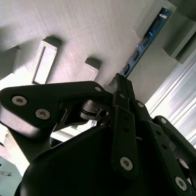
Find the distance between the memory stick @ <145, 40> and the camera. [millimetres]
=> That's 142 millimetres.
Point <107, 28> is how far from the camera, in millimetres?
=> Estimated at 159 millimetres.
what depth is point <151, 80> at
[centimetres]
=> 18.2 centimetres or so.
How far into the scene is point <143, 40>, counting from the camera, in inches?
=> Roughly 5.8 inches from the viewpoint.
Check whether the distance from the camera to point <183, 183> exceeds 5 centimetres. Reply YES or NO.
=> YES.
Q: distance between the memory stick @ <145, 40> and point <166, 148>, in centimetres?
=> Estimated: 9.8 centimetres.
